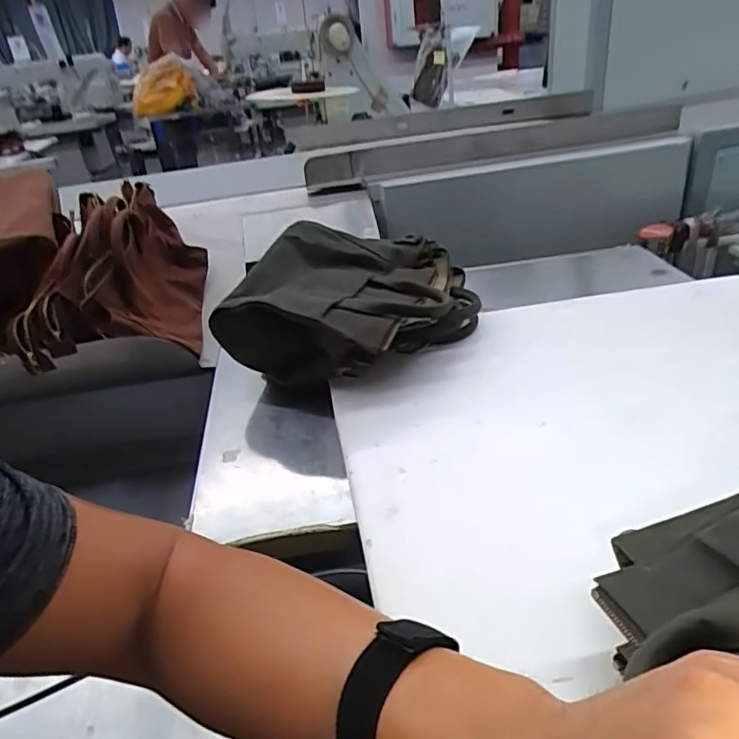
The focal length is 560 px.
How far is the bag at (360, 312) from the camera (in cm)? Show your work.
Edge pixels: (211, 332), (450, 258)
Actual size ≈ 30.3 cm
Size in pixels = √((450 − 211)² + (332 − 258)²) = 250 px
Distance from the camera = focal length × actual size ÷ size in pixels = 560 × 30.3 ÷ 250 = 67.9 cm
